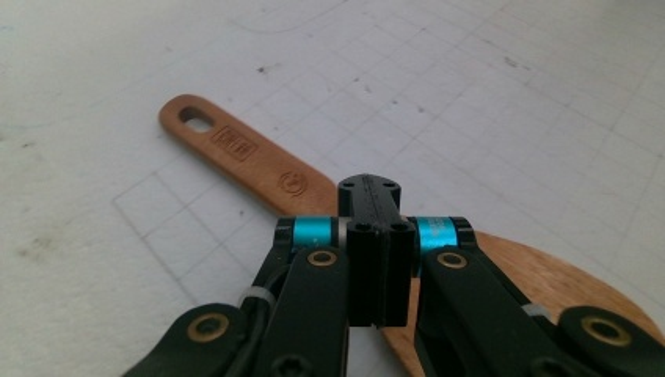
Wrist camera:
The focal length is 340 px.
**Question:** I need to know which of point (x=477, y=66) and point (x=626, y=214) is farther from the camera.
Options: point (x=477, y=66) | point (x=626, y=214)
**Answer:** point (x=477, y=66)

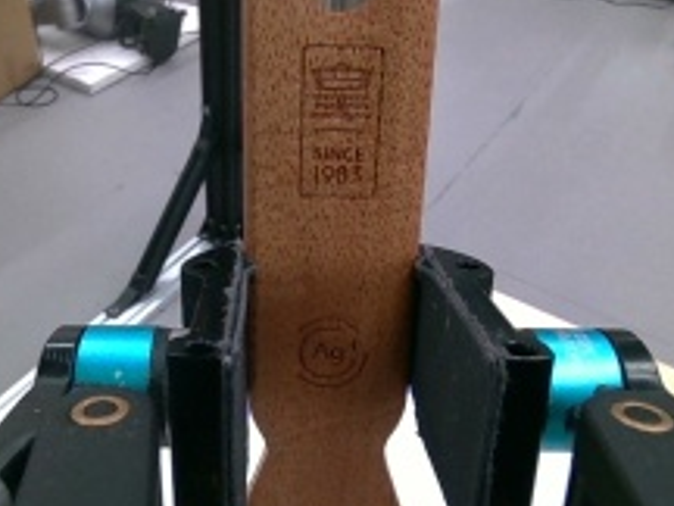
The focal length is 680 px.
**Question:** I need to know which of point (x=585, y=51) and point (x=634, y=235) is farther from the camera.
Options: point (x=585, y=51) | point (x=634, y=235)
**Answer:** point (x=585, y=51)

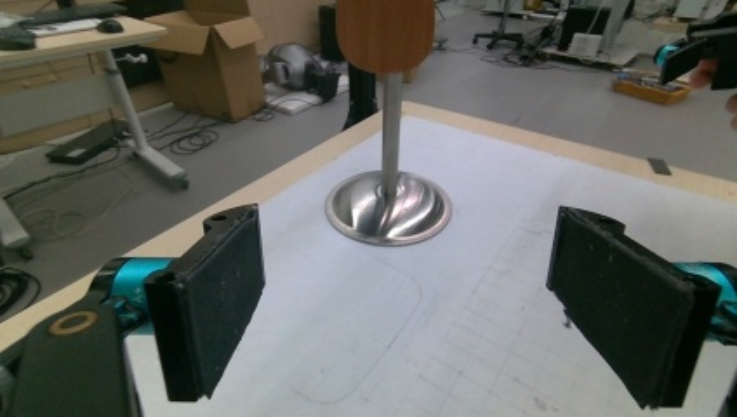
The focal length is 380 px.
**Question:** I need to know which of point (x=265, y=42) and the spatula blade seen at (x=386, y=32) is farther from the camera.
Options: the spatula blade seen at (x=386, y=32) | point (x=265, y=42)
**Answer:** point (x=265, y=42)

